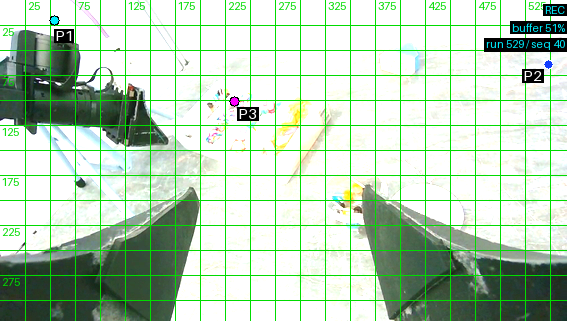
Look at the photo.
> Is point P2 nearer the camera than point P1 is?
yes
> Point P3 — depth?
It's about 62.5 centimetres away.
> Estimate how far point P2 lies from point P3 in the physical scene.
~54.9 centimetres
